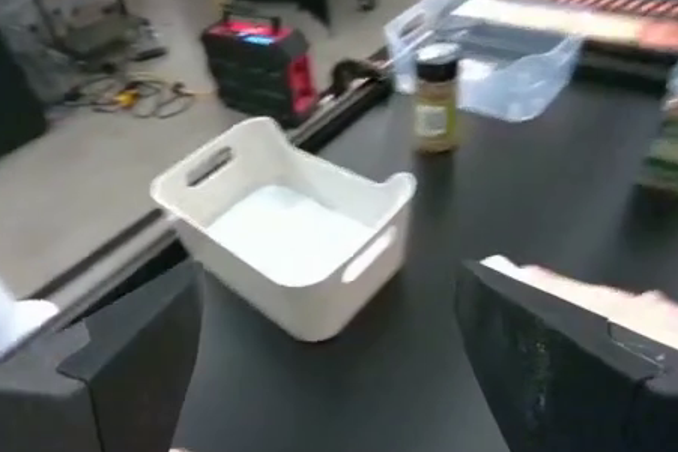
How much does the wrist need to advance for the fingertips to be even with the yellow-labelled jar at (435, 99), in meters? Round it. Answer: 0.39 m
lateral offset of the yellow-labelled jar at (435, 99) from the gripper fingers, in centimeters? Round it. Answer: Right by 14 cm
